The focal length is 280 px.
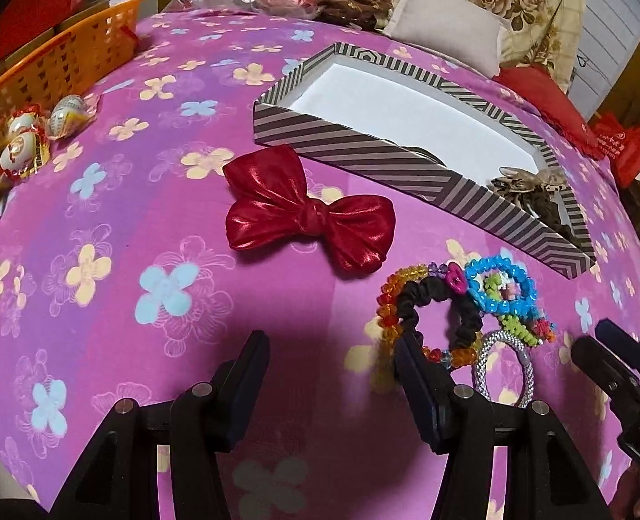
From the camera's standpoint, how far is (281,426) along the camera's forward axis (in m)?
0.110

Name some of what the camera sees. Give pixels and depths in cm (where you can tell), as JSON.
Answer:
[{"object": "striped box", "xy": [371, 151], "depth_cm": 17.5}, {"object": "blue bead bracelet", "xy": [499, 288]}, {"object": "orange basket", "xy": [60, 68]}, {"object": "silver hair tie", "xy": [503, 374]}, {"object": "red bow", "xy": [308, 212], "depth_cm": 14.7}]

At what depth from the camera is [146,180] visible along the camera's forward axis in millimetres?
167

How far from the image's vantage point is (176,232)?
0.151m

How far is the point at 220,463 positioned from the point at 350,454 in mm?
61

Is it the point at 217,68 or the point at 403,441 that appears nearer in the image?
the point at 403,441

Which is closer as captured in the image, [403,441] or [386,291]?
[403,441]

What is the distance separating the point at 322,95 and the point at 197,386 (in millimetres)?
279

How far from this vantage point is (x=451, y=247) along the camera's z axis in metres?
0.179

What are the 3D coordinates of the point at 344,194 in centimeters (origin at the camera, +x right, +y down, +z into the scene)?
(1.6, -4.5, 18.6)

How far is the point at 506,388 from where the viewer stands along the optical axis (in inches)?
5.20

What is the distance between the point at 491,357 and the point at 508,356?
17 millimetres

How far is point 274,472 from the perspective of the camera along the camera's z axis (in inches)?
3.83

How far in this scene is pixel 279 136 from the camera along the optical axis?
18.8 centimetres

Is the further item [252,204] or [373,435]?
[252,204]

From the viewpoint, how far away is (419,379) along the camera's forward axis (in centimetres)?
8.3

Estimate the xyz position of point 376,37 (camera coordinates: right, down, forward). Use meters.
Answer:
(0.121, -0.504, 0.467)

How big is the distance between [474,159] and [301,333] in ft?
0.825
